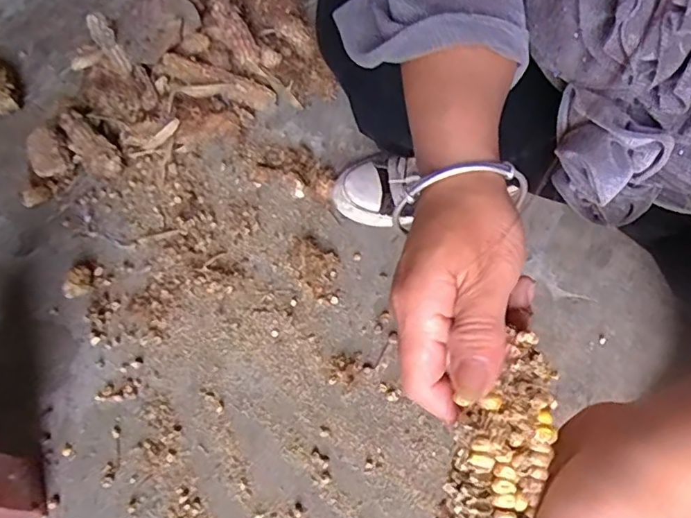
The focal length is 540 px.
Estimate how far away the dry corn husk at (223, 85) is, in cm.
66.4
